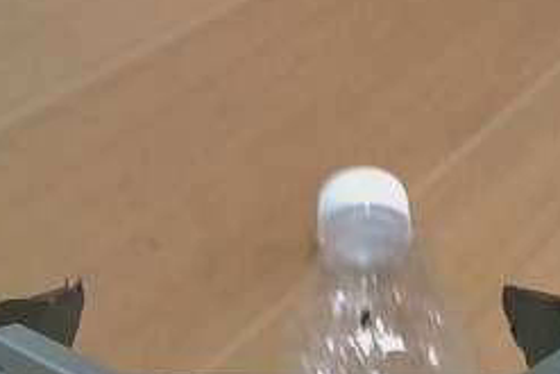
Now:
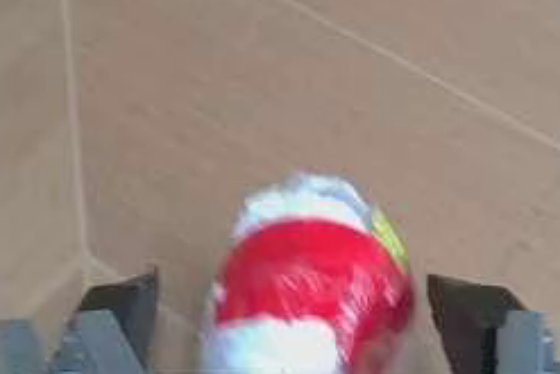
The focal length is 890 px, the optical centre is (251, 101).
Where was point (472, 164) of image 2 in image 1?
out of view
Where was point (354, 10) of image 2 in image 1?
out of view
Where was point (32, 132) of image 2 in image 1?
out of view
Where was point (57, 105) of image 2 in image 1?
out of view
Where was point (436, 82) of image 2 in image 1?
out of view
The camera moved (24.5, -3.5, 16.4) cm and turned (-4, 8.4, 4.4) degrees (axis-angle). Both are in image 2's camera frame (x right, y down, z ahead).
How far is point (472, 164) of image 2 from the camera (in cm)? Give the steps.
Same point in image 1: out of view, so can't triangulate
Depth by eye ≈ 29.8 cm
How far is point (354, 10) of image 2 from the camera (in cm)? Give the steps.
Same point in image 1: out of view, so can't triangulate
Depth by eye ≈ 34.7 cm
